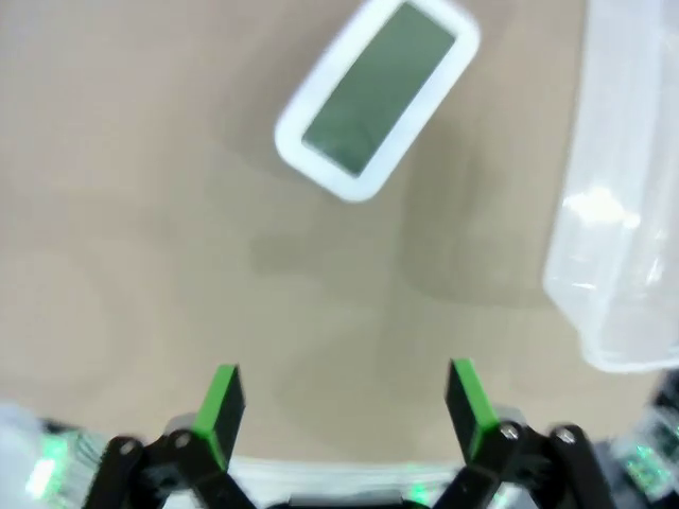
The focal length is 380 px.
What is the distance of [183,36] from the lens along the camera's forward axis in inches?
8.71

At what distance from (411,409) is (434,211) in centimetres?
18.8

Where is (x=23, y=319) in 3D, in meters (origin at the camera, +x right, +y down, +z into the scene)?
(-0.304, 0.056, 0.281)

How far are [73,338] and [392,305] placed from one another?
0.29 metres

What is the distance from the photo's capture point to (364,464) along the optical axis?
0.37m

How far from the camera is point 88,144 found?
239 millimetres

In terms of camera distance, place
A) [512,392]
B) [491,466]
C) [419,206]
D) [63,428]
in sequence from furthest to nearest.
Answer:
[63,428] > [512,392] > [419,206] > [491,466]

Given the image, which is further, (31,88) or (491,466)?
(31,88)

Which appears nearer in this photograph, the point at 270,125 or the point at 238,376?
the point at 238,376

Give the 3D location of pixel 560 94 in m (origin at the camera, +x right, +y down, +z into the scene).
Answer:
(0.177, -0.134, 0.254)

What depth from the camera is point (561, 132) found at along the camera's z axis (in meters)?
0.27

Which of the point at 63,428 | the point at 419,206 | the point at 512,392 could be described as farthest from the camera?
the point at 63,428

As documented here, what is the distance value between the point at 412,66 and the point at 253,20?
0.12m

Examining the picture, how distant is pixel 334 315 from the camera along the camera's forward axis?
0.30 m

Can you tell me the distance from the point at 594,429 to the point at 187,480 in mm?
509

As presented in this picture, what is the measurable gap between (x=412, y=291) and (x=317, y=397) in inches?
5.00

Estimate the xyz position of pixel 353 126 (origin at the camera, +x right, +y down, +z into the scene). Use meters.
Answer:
(0.008, -0.077, 0.212)

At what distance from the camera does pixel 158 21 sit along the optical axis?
0.705 feet

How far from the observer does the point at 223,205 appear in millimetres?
266

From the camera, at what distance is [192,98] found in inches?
9.37

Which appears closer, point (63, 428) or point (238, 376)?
point (238, 376)

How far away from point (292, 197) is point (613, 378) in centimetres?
41.3

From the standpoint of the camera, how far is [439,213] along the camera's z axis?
28.1 centimetres
